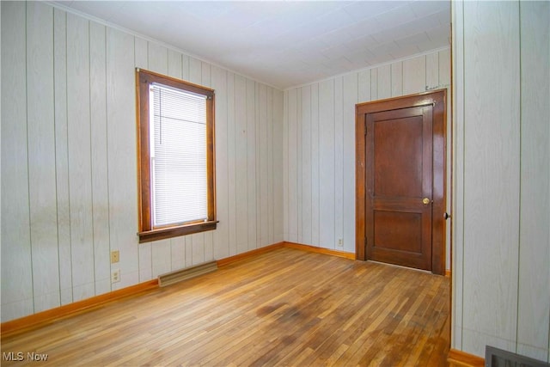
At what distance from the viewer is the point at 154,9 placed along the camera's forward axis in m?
2.38

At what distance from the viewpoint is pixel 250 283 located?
3.11m

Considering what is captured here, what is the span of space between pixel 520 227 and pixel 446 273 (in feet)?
6.71

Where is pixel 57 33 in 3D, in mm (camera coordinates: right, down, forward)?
(-1928, -1323, 2338)

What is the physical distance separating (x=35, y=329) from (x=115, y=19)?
2836 mm

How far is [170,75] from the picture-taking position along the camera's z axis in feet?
10.3

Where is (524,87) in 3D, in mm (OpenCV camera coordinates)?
(1439, -555, 1523)

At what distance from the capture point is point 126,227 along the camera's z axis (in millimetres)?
2789

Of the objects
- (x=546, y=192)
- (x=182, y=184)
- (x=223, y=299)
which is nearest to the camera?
(x=546, y=192)

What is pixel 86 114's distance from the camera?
252cm

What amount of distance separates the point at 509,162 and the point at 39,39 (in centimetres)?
363

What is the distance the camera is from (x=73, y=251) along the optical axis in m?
2.45

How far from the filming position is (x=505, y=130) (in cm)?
158

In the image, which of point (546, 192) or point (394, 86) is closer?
point (546, 192)

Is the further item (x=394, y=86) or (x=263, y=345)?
(x=394, y=86)

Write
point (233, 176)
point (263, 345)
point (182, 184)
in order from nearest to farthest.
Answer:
point (263, 345) < point (182, 184) < point (233, 176)

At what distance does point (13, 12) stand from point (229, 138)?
7.78 feet

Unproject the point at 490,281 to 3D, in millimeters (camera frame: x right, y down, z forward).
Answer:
(1331, 606, 1634)

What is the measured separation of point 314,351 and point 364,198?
2.47m

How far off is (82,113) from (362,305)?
3232mm

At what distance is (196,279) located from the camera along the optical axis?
323 centimetres

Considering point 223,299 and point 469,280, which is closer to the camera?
point 469,280

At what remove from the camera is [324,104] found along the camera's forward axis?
4.30 meters
